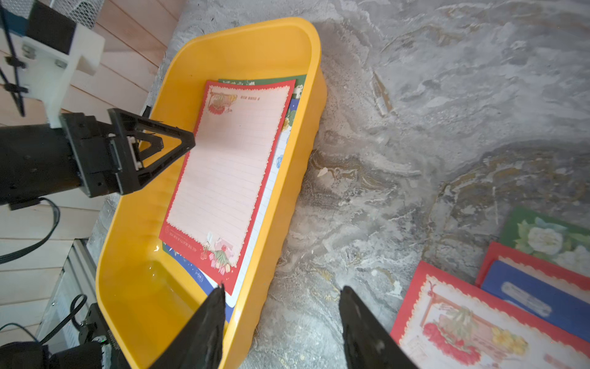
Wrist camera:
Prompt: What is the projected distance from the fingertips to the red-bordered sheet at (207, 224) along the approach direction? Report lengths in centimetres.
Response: 16.6 cm

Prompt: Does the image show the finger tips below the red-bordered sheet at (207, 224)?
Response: yes

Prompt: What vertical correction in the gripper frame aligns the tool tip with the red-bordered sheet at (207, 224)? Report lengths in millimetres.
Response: down: 89 mm

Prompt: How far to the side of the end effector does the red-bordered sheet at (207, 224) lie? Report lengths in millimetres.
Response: left: 106 mm

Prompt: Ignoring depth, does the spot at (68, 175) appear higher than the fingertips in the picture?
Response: yes

